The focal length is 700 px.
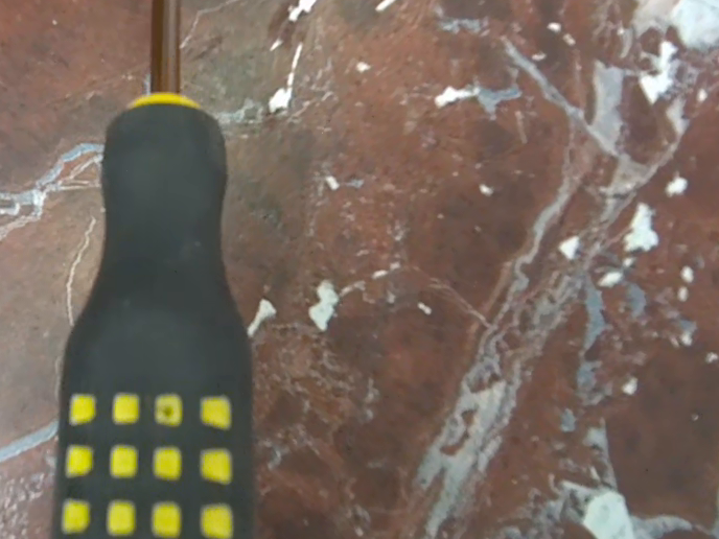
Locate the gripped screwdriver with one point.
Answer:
(153,441)

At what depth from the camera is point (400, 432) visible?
15.3cm

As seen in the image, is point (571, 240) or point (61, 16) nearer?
point (61, 16)

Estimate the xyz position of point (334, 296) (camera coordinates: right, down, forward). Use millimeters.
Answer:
(-7, 5, 150)

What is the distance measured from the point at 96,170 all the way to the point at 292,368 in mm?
54

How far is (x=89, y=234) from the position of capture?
0.442ft

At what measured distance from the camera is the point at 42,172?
0.132 m

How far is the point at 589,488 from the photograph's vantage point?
0.539 ft

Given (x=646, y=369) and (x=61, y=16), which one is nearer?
(x=61, y=16)

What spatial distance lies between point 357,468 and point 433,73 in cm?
7.8

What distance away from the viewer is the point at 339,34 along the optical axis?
6.00 inches

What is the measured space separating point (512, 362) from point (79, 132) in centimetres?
9.8

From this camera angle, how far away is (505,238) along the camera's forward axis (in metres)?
0.161

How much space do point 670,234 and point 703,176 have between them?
14 millimetres

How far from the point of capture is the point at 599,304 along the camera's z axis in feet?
0.547

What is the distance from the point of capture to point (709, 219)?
175 mm

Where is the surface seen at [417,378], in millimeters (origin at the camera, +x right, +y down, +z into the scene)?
(9, 20, 154)

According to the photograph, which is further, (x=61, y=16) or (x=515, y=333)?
(x=515, y=333)
